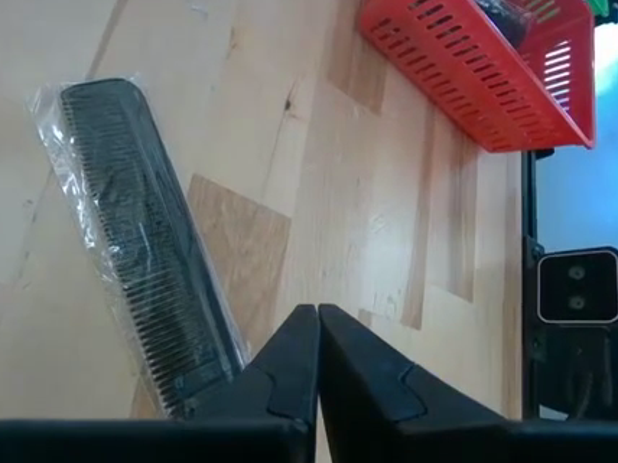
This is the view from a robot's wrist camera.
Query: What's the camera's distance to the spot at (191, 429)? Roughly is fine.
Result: 33 millimeters
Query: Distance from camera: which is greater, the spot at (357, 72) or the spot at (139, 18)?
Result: the spot at (357, 72)
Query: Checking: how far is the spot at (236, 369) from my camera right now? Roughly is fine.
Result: 160 millimeters
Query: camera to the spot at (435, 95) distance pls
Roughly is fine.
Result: 269 millimeters
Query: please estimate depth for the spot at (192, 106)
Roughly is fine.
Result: 172 millimeters
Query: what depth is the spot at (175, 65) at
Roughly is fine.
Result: 171 millimeters
